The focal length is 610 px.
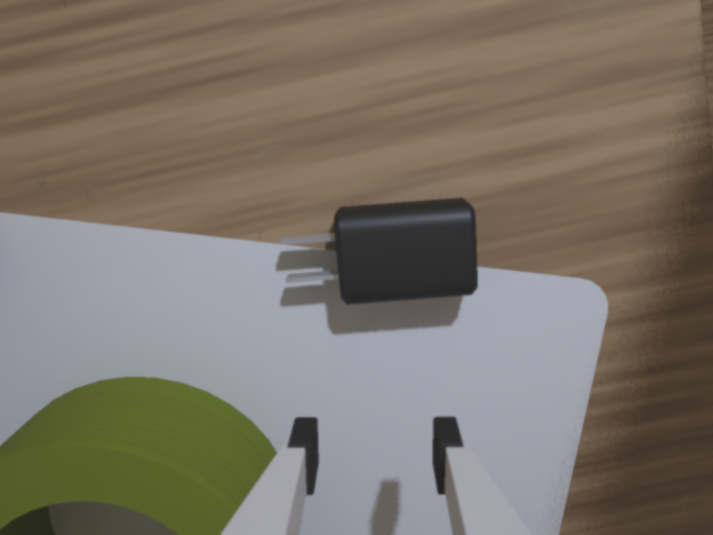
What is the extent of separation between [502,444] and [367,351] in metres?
0.06

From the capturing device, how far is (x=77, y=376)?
225 mm

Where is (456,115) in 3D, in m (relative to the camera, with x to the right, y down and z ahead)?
(0.033, -0.050, 0.201)

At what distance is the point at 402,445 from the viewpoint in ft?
0.75

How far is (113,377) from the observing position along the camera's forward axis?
22.5 cm

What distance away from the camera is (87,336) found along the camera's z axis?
0.725 feet

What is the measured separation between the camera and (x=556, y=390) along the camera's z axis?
0.22 m

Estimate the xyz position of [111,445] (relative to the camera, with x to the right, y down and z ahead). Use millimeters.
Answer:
(-70, 51, 180)

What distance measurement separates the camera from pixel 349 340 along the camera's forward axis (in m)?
0.22

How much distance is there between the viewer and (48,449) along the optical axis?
0.585 ft

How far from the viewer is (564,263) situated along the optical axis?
0.698ft

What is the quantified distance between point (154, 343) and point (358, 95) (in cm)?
11.2

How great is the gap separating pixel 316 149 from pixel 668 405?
159mm

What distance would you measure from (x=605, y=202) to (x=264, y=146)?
11.7 centimetres

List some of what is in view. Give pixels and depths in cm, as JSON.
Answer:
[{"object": "plug", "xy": [400, 251], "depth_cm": 19.0}]
